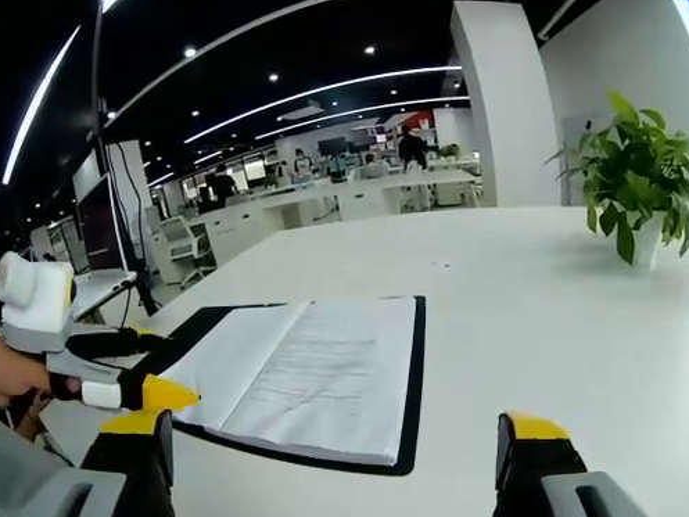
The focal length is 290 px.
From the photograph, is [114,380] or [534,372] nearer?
[114,380]

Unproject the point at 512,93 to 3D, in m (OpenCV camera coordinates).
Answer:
(1.561, -1.578, 2.083)

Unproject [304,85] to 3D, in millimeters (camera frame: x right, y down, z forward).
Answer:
(-670, -3145, 4582)

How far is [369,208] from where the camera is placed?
2512 mm

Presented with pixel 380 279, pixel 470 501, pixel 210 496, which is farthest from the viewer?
pixel 380 279

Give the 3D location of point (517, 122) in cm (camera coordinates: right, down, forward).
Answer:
(161.5, -131.0, 217.9)

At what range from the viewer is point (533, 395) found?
0.751 feet

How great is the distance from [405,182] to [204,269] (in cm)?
240.4

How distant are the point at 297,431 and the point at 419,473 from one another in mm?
120

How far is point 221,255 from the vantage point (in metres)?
2.919

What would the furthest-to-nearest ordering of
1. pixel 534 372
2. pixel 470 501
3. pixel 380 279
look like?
1. pixel 380 279
2. pixel 534 372
3. pixel 470 501

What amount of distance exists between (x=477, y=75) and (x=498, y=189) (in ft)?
3.651

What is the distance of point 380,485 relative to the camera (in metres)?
0.182

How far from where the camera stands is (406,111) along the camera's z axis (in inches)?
234.45

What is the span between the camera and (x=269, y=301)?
1.892 feet

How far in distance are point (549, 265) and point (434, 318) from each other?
309mm

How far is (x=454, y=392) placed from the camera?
0.871ft

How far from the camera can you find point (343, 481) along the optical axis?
192mm

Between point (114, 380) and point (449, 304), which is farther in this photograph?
point (449, 304)

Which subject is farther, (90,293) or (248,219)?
(248,219)

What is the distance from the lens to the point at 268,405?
11.01 inches

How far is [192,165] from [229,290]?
19.338ft

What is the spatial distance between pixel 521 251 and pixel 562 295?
215mm
